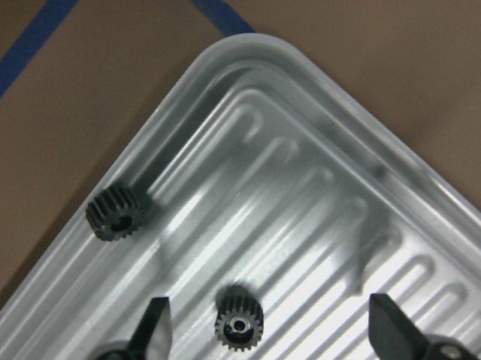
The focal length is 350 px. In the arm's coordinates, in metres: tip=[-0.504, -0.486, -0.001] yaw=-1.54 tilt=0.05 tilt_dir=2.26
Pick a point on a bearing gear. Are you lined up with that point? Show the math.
Bearing gear: pixel (114, 217)
Going straight down, the gripper lands at: (268, 308)
Offset right in the picture: about -0.061 m
Offset up in the picture: about 0.048 m
Picture right, in the arm's axes = (cos(yaw), sin(yaw)) = (cos(-1.54), sin(-1.54)) = (0.031, -1.000)
Picture up, in the arm's axes = (-sin(yaw), cos(yaw)) = (1.000, 0.031)
Move = offset right * picture right + offset up * picture up = -0.061 * (0.031, -1.000) + 0.048 * (1.000, 0.031) = (0.046, 0.062) m
Target = tip + move = (-0.504, -0.486) + (0.046, 0.062) = (-0.458, -0.424) m
Distance to move = sqrt(0.046^2 + 0.062^2) = 0.077 m
Lined up (within 0.02 m)? 0.077 >= 0.02, so no
